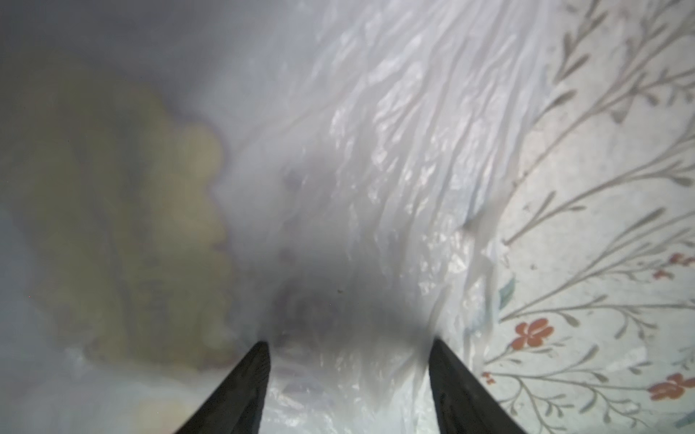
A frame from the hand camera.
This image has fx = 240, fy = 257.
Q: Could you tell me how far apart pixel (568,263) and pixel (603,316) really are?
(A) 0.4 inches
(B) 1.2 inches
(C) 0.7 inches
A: (B)
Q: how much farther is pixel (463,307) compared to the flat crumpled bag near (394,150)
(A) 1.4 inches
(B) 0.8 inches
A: (B)
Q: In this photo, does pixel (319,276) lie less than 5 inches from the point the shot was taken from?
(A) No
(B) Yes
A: (B)
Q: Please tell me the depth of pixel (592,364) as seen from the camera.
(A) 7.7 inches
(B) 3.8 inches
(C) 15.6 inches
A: (B)
